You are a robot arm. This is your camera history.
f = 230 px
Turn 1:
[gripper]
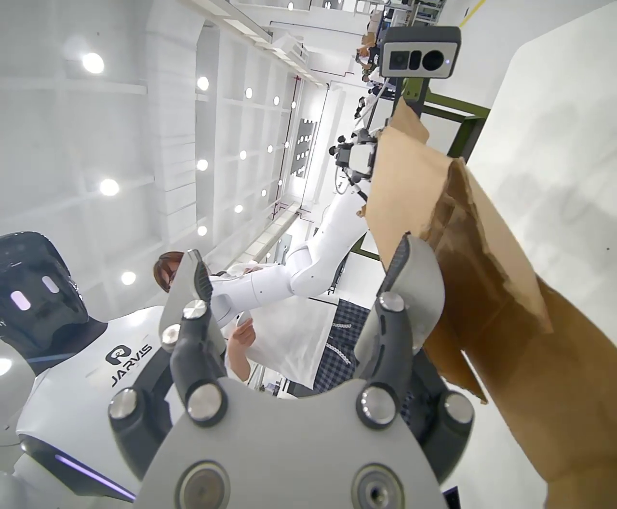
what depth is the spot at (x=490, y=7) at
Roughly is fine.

153 cm

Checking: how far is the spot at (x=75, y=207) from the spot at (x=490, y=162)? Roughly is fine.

446 cm

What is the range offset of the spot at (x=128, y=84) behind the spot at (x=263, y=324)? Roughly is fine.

222 cm

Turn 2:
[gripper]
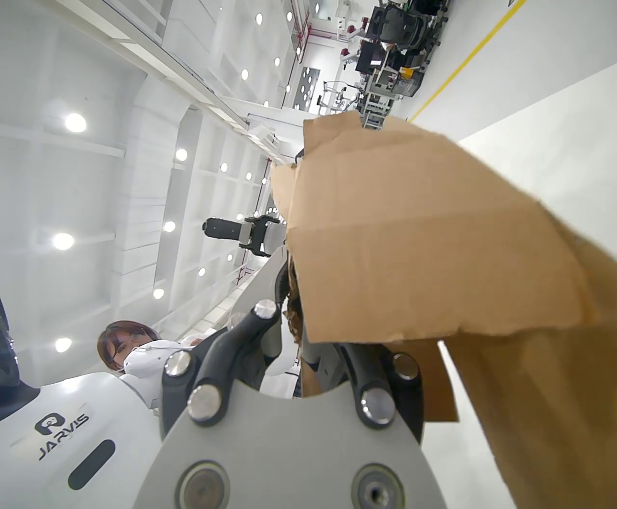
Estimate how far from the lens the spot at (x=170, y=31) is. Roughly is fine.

299 cm

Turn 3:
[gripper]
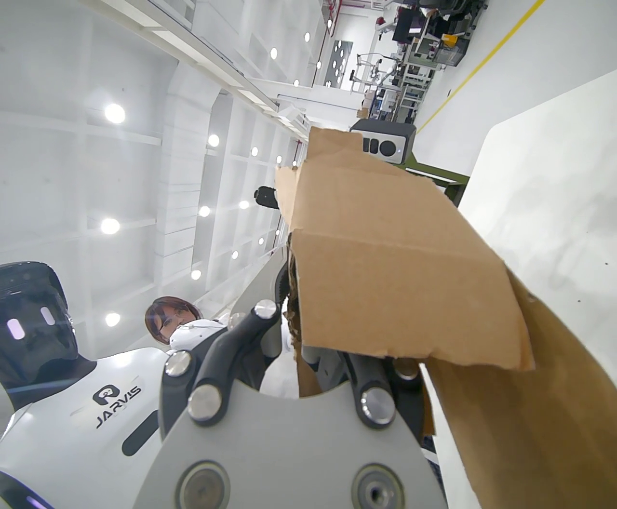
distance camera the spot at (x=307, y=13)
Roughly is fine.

460 cm

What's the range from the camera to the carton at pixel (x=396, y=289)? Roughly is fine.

7 cm

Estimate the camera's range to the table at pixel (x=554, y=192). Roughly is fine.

28 cm

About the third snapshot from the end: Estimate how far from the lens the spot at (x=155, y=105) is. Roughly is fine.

339 cm

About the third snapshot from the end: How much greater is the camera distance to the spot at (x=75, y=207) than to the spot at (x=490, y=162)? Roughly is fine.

263 cm

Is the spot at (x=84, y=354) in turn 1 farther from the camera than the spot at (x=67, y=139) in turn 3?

no

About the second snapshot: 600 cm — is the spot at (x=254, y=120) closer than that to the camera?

yes

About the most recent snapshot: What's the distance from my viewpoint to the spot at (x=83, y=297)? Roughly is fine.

334 cm

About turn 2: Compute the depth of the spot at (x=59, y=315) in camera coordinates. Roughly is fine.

320 cm

